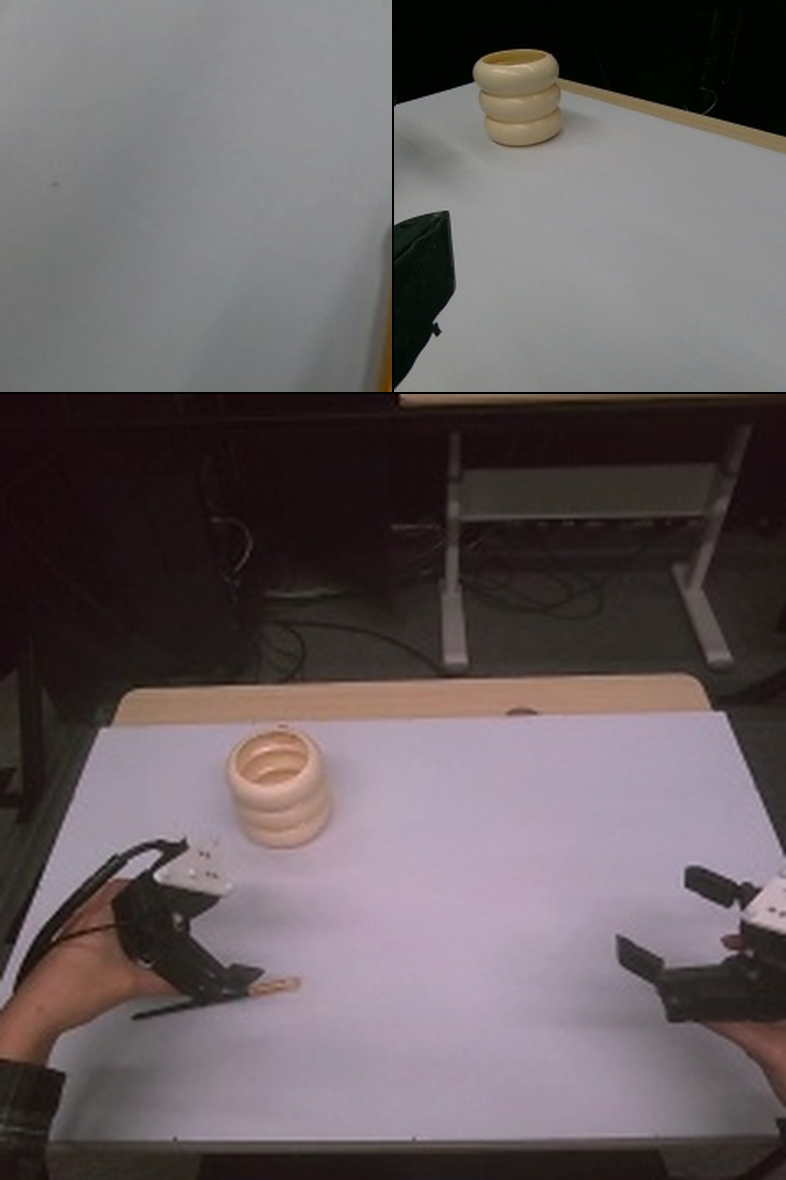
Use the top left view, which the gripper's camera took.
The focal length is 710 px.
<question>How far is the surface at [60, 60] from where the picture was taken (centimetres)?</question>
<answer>18.8 cm</answer>
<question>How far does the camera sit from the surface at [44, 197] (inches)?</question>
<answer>6.9 in</answer>
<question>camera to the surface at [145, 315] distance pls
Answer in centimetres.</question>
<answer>16.4 cm</answer>
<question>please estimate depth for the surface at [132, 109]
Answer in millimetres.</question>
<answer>182 mm</answer>
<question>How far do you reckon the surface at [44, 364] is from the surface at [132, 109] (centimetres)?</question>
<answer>6.6 cm</answer>
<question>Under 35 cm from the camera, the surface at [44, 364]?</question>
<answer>yes</answer>
